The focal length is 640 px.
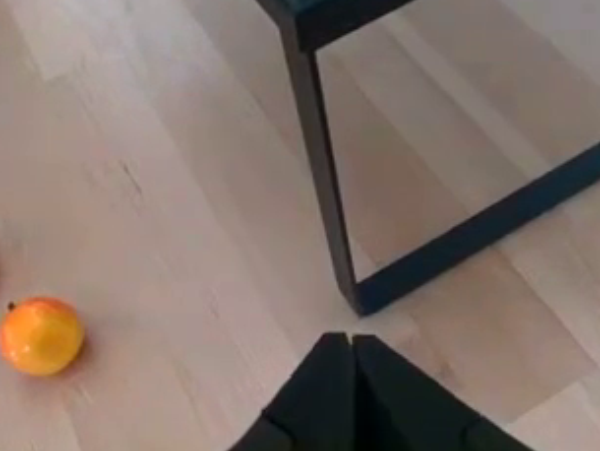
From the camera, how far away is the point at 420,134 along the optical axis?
308mm

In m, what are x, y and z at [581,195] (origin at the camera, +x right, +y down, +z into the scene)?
(0.121, -0.013, 0.278)

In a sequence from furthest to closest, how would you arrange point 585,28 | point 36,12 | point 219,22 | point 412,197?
point 36,12
point 219,22
point 585,28
point 412,197

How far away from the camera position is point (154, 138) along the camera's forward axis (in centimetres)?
33.0

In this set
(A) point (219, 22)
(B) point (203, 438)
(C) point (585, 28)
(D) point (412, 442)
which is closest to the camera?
(D) point (412, 442)

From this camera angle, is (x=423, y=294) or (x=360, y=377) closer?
(x=360, y=377)

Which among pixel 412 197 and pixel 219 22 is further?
pixel 219 22

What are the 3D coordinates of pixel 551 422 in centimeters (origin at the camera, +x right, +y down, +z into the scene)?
(9.1, 7.1, 22.9)

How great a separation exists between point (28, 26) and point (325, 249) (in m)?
0.248

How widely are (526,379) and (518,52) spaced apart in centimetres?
17.2

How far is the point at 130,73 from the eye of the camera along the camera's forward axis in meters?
0.358

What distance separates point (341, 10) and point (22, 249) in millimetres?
224

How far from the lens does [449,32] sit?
342mm

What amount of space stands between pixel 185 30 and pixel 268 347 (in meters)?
0.203

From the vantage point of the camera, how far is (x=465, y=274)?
0.265 m

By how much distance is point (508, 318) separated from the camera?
25.2 centimetres

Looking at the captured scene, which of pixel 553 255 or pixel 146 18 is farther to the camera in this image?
pixel 146 18

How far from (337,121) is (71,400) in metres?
0.177

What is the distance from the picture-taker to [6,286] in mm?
293

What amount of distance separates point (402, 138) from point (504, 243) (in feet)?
0.237

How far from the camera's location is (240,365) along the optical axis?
257 millimetres

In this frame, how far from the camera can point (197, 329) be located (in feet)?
0.880

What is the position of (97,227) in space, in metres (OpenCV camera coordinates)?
(-0.097, 0.001, 0.305)
